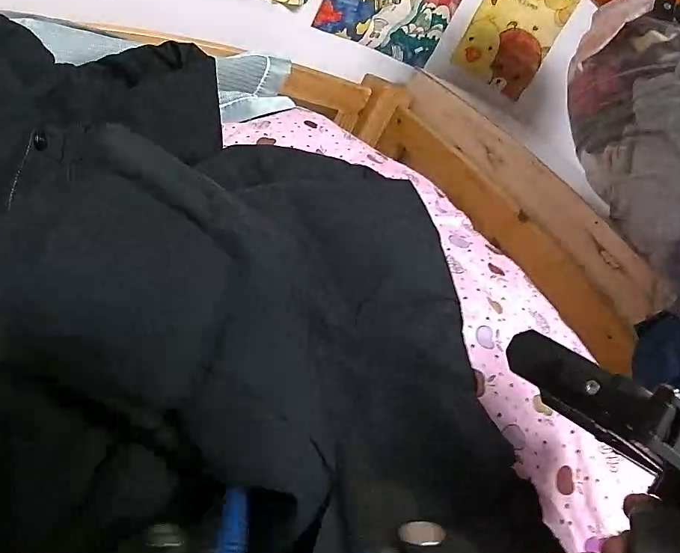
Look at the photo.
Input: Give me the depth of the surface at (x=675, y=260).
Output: 0.369 m from the camera.
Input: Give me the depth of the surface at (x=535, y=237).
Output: 0.561 m from the camera.
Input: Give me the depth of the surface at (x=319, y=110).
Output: 0.732 m from the camera.
